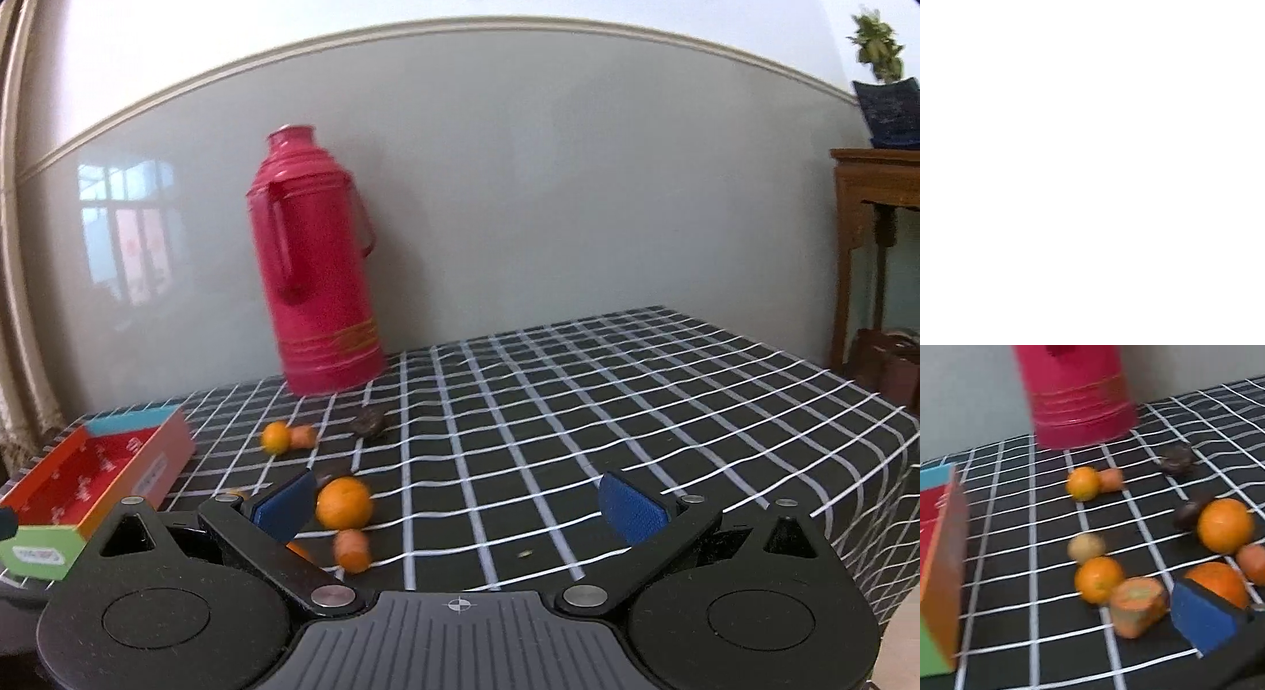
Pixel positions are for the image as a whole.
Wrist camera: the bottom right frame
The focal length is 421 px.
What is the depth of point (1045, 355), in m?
0.509
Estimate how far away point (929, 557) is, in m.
0.264
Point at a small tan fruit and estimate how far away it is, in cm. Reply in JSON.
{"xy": [1086, 547], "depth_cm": 29.9}
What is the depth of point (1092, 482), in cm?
39.6
